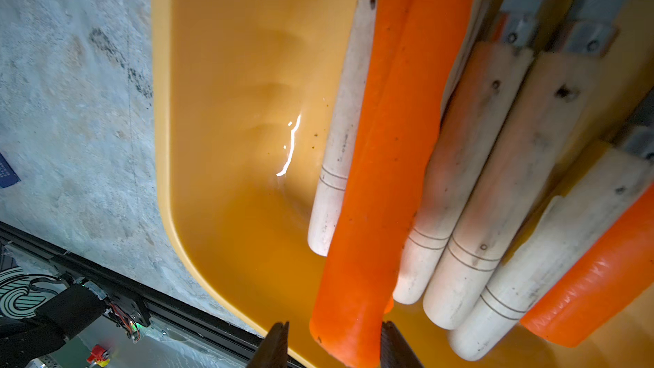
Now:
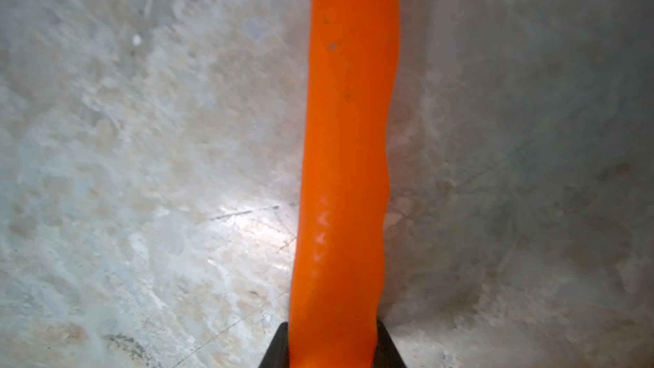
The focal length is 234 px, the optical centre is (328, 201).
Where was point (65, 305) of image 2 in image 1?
[65, 14]
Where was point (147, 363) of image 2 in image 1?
[119, 60]
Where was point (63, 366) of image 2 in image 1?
[91, 98]
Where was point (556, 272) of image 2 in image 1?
out of view
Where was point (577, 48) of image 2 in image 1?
out of view
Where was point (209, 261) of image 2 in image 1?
out of view
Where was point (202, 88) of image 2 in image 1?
out of view
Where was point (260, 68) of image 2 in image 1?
out of view
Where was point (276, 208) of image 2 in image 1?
out of view
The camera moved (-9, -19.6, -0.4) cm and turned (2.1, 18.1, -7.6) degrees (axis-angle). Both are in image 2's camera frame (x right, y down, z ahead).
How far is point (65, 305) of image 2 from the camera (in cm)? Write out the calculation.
Same point in image 1: (65, 14)
Lens distortion: small, but non-square pixels can throw off triangulation
Estimated depth ≈ 11.3 cm
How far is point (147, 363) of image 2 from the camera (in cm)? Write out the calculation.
Same point in image 1: (119, 60)
Lens distortion: small, but non-square pixels can throw off triangulation
Estimated depth ≈ 12.5 cm
